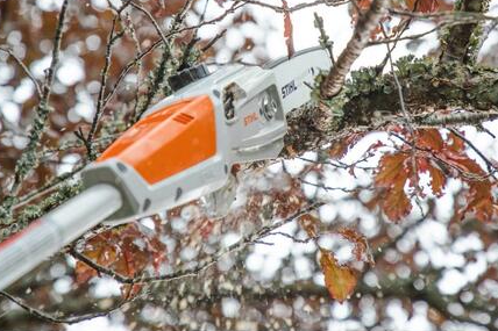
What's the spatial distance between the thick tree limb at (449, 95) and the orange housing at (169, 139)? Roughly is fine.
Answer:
0.4 m
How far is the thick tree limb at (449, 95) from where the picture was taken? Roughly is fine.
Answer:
1.2 m
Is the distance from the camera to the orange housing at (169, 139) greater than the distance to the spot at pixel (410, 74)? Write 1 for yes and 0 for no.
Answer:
0
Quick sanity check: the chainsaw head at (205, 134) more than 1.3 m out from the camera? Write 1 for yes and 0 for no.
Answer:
0
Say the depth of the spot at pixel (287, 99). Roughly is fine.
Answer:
1.2 m
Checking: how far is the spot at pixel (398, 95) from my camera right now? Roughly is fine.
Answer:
1.2 m
